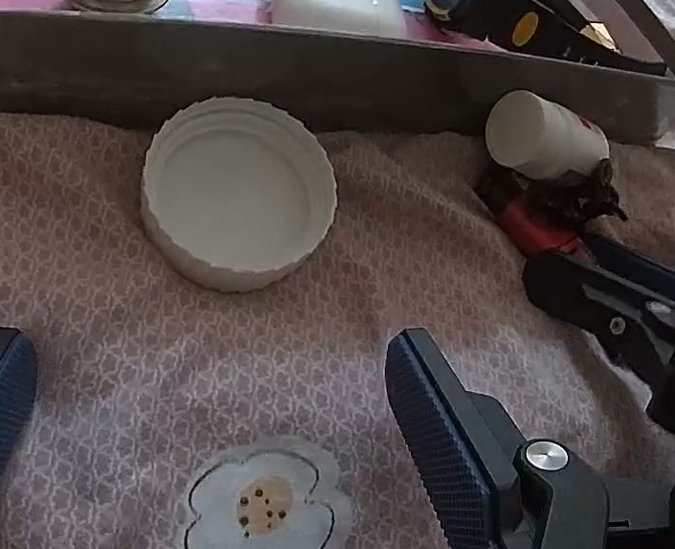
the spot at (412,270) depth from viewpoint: 16 cm
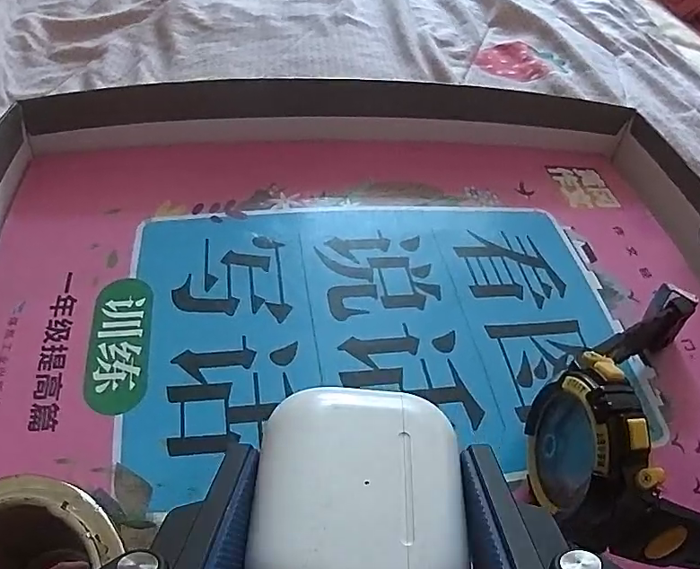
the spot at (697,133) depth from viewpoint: 33 cm
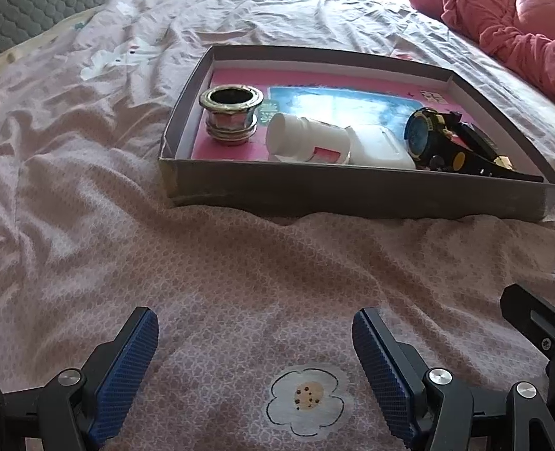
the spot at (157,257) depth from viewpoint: 15 cm
